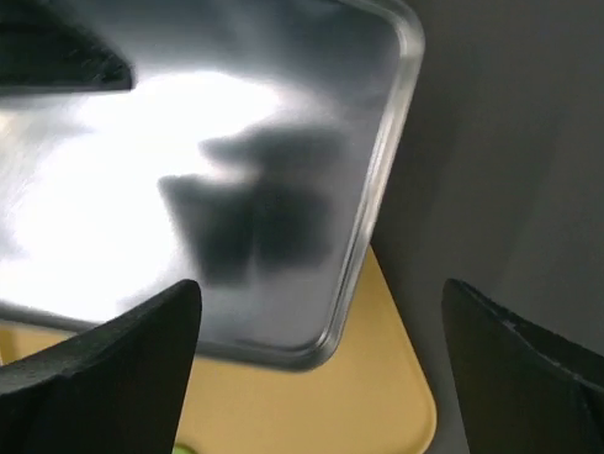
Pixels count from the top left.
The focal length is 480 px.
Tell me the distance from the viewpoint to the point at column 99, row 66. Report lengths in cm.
About 21.0 cm
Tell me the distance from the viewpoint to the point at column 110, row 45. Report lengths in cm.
About 21.2 cm
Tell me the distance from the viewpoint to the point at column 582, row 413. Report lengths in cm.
About 6.8 cm
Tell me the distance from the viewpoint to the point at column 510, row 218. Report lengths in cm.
About 34.8 cm
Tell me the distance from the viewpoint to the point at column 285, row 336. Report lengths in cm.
About 23.8 cm
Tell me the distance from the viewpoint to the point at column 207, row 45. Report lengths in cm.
About 22.0 cm
